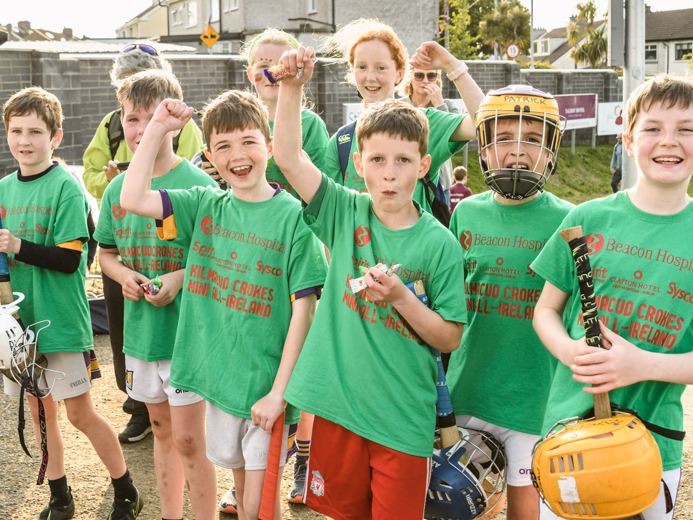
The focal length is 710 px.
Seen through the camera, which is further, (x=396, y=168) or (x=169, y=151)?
(x=169, y=151)

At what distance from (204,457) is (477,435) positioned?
1.20m

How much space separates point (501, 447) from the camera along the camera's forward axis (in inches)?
107

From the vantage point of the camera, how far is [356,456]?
8.02 ft

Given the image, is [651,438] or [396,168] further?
[396,168]

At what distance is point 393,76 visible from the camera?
12.4ft

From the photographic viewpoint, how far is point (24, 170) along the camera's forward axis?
3576 mm

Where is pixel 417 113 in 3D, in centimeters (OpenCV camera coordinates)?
(25, -52, 251)

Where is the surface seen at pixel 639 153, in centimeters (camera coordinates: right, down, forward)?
(93, -34, 225)

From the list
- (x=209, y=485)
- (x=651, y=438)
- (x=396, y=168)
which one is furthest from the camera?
(x=209, y=485)

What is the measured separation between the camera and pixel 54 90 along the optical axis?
1544 cm

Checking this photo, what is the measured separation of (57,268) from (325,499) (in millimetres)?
1774

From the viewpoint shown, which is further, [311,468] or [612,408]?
[311,468]

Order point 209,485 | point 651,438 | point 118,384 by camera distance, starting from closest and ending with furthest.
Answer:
point 651,438, point 209,485, point 118,384

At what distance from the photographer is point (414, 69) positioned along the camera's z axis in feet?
11.6

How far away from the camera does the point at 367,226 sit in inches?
98.8

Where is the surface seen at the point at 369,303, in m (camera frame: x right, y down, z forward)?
(0.08, 0.15, 2.46)

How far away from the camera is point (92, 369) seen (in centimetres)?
377

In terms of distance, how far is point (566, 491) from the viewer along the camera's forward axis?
1980 mm

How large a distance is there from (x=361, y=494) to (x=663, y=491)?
38.7 inches

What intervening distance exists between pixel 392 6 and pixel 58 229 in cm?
3367

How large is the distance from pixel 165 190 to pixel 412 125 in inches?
41.4

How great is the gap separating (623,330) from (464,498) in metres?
0.81
